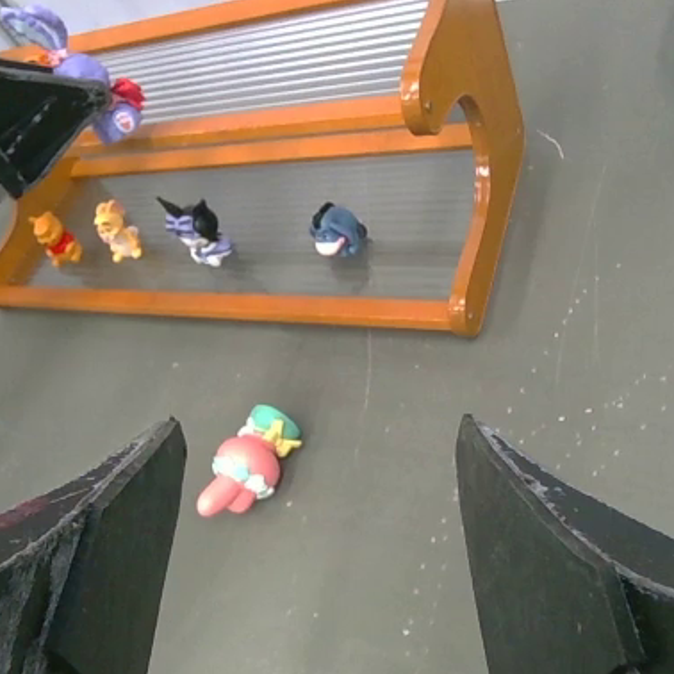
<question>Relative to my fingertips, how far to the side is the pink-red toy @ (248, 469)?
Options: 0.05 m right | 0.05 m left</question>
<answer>0.05 m left</answer>
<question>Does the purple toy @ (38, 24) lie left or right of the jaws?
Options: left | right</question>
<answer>left</answer>
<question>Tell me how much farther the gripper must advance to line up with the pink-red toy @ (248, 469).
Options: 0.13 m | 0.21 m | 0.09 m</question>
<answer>0.13 m</answer>
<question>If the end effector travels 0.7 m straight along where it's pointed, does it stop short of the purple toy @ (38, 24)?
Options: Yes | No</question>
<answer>No</answer>
